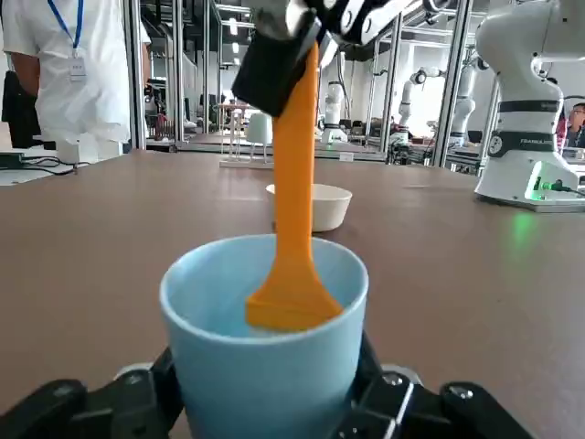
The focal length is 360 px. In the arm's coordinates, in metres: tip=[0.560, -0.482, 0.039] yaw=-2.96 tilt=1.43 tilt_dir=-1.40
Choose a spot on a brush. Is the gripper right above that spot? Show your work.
Brush: pixel (292, 215)
Going straight down, the gripper lands at: (272, 420)
Gap right in the picture ≈ 0.004 m
Gap up in the picture ≈ -0.010 m (measured parallel to the ground, though from here the point appears above the landing spot)
Picture right, in the arm's axes = (cos(yaw), sin(yaw)) = (cos(-2.96), sin(-2.96)) = (-0.984, -0.181)
Picture up, in the arm's axes = (-sin(yaw), cos(yaw)) = (0.181, -0.984)
Move = gap right × picture right + gap up × picture up = 0.004 × (-0.984, -0.181) + (-0.010) × (0.181, -0.984) = (-0.006, 0.009) m
Goal = tip + move = (0.560, -0.482) + (-0.006, 0.009) = (0.554, -0.473) m
Length of the move = √((-0.006)² + 0.009²) = 0.011 m
Lined up (within 0.02 m)? 0.011 < 0.02, so yes
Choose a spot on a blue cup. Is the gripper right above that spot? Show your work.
Blue cup: pixel (265, 343)
Going straight down, the gripper lands at: (272, 420)
Gap right in the picture ≈ 0.000 m
Gap up in the picture ≈ -0.058 m (measured parallel to the ground, though from here the point appears above the landing spot)
Picture right, in the arm's axes = (cos(yaw), sin(yaw)) = (cos(-2.96), sin(-2.96)) = (-0.984, -0.181)
Picture up, in the arm's axes = (-sin(yaw), cos(yaw)) = (0.181, -0.984)
Move = gap right × picture right + gap up × picture up = 0.000 × (-0.984, -0.181) + (-0.058) × (0.181, -0.984) = (-0.010, 0.057) m
Goal = tip + move = (0.560, -0.482) + (-0.010, 0.057) = (0.550, -0.425) m
Length of the move = √((-0.010)² + 0.057²) = 0.058 m
Lined up (within 0.02 m)? 0.058 ≥ 0.02, so no
